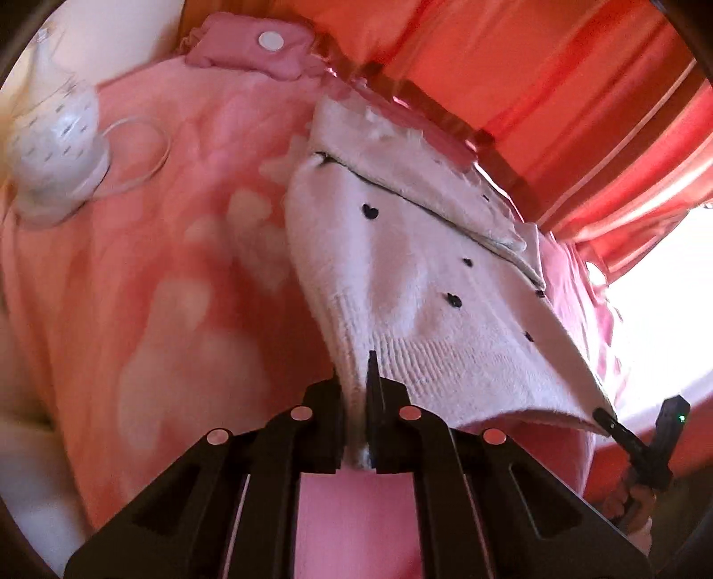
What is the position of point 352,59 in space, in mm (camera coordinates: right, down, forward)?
(-6, -497, 438)

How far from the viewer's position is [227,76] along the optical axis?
0.329 meters

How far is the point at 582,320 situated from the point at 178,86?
1.101 m

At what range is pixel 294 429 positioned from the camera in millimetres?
74

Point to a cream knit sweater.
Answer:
(401, 276)

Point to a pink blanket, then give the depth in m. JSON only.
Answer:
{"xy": [156, 267], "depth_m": 0.179}

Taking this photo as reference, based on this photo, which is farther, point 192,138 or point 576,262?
point 576,262

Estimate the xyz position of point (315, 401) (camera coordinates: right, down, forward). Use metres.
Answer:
(-0.014, 0.039, 0.092)

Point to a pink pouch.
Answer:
[254,49]

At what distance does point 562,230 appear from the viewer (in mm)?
730

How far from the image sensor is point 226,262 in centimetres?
21.2

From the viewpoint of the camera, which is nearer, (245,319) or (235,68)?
(245,319)

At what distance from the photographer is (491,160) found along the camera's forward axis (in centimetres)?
60.2

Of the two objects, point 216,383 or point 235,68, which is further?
point 235,68

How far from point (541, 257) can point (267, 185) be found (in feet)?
2.126

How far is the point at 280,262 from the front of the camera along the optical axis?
0.235 m

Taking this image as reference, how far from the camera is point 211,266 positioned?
20.3 cm

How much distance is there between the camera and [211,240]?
0.212m

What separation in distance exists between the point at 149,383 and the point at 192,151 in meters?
0.240

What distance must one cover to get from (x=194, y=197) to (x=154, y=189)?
0.153 ft
